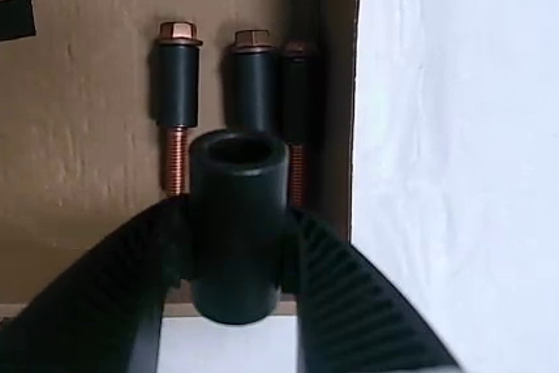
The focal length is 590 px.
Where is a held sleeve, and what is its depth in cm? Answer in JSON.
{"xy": [239, 174], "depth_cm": 11.6}
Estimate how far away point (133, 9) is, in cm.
25.0
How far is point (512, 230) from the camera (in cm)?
25.1
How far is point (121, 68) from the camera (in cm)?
25.2
